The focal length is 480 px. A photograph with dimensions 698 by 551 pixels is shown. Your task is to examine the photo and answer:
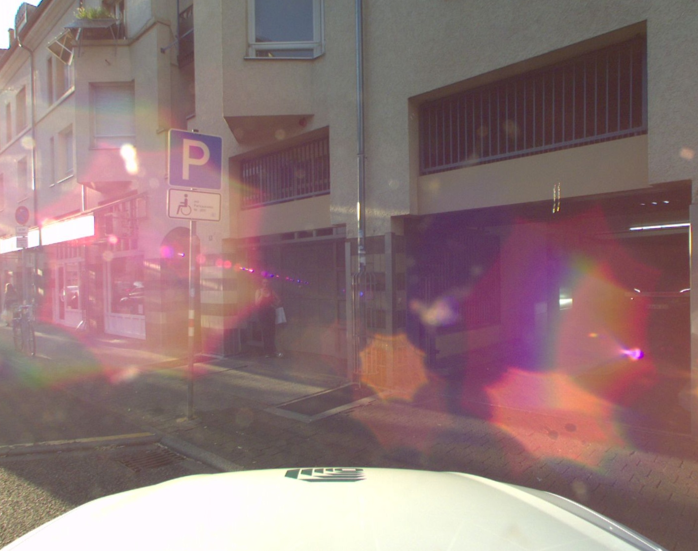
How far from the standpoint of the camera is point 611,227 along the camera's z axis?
12.5 m

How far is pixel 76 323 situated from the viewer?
15.2 meters

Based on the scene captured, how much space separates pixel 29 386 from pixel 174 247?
499 centimetres

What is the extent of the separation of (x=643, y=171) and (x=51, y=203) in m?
17.2

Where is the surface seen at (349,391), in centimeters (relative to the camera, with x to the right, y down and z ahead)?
(-2, 157, 653)

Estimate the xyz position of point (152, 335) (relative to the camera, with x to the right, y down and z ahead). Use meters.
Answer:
(-4.71, 1.41, 11.06)

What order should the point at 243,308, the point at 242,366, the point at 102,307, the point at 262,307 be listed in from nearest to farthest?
the point at 242,366 → the point at 262,307 → the point at 243,308 → the point at 102,307

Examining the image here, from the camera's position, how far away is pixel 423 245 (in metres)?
7.50

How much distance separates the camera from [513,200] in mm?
5618

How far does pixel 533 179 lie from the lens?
548 centimetres

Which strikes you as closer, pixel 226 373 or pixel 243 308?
pixel 226 373

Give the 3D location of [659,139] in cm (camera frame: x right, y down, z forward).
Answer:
(281, -122, 460)

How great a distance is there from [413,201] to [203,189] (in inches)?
107

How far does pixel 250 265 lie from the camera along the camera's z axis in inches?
515

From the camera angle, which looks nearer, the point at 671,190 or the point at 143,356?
the point at 671,190

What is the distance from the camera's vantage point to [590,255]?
44.4 feet

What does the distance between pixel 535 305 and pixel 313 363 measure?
4.93 metres

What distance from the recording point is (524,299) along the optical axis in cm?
1024

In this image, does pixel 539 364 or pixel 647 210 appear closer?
pixel 647 210

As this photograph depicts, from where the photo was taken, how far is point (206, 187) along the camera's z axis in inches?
206

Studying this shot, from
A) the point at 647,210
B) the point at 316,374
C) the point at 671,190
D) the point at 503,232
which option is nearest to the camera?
the point at 671,190

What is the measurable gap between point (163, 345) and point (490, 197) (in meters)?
8.16

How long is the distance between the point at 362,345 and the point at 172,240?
20.6ft
